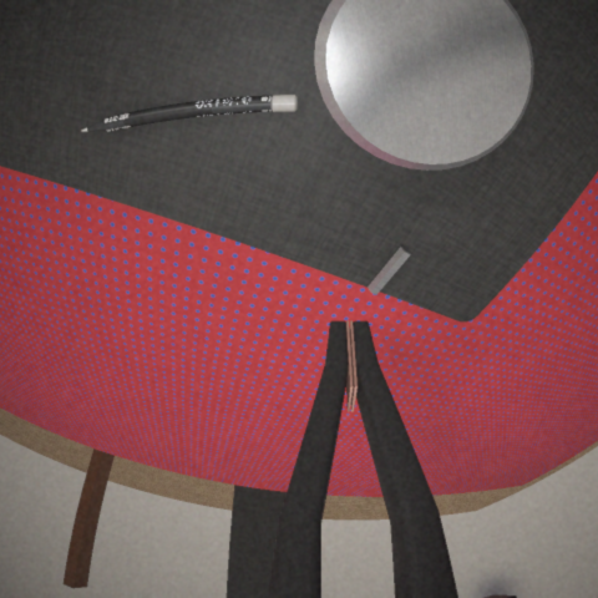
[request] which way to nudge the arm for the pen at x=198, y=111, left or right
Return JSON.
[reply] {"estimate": "left"}
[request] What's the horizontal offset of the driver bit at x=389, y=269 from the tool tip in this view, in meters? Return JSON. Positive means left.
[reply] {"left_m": -0.026}
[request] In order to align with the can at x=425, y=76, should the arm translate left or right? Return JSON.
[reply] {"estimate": "right"}
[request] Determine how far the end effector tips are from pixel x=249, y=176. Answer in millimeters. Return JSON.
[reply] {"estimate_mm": 90}
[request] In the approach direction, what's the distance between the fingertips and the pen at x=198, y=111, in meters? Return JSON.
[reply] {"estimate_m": 0.055}
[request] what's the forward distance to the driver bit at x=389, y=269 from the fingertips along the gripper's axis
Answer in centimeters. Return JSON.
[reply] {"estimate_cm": 5.5}
